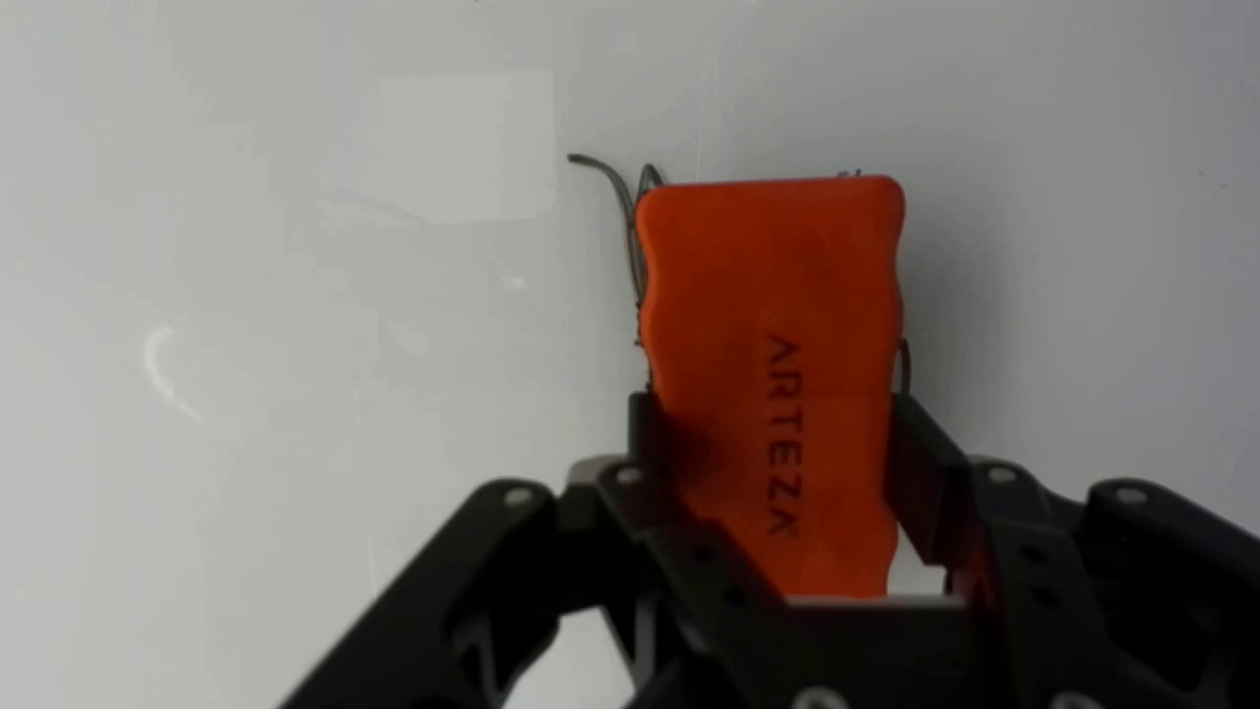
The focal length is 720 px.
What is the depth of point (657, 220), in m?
0.146
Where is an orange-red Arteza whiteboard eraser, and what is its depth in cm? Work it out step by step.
Pixel: (772, 306)
Edges: (653, 386), (890, 386)
Size in the image = 890 − 653 = 237 px
Physical size ≈ 5.0 cm
Distance = focal length × physical size ÷ size in the image = 720 × 5.0 ÷ 237 = 15.2 cm
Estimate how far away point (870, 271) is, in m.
0.148
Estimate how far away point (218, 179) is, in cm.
19.1
